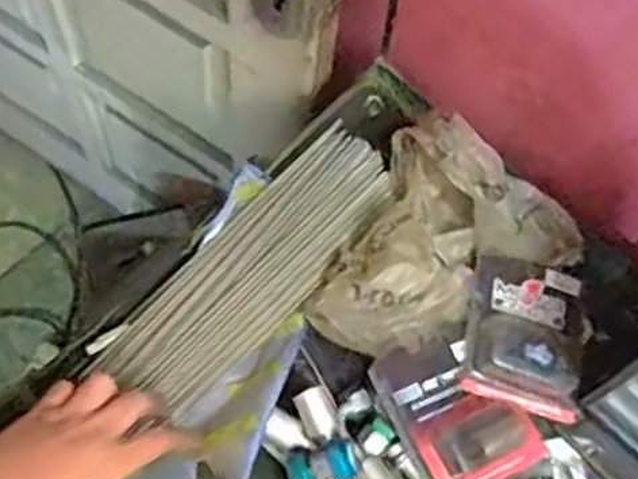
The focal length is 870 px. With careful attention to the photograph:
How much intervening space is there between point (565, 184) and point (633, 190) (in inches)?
2.48

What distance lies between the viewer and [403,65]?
82.7 cm

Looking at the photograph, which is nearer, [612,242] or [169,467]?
[169,467]

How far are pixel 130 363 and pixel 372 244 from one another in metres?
0.222

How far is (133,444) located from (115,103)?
729 mm

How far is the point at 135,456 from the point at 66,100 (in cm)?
84.2

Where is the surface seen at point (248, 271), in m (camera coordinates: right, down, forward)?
(-0.060, 0.027, 0.736)

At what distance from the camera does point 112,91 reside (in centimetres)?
118.1

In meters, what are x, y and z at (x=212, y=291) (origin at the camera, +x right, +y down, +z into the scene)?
(-0.089, 0.044, 0.724)

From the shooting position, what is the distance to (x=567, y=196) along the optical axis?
815mm

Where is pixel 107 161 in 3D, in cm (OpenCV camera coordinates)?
(-33.9, -12.5, 137.7)

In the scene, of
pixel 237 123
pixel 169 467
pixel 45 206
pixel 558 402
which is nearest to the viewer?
pixel 169 467

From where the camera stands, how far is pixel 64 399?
0.586 metres

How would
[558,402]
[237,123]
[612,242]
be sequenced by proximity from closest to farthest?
[558,402]
[612,242]
[237,123]

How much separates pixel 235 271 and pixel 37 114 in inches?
32.05

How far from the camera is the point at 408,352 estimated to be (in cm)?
70.8

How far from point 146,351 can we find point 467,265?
0.901 feet

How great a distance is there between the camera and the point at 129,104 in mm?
1191

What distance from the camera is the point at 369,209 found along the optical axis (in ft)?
2.511

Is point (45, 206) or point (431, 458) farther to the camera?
point (45, 206)

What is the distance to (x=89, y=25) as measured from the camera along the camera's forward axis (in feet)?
3.447

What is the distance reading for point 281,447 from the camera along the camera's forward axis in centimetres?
67.3

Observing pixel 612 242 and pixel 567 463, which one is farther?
pixel 612 242
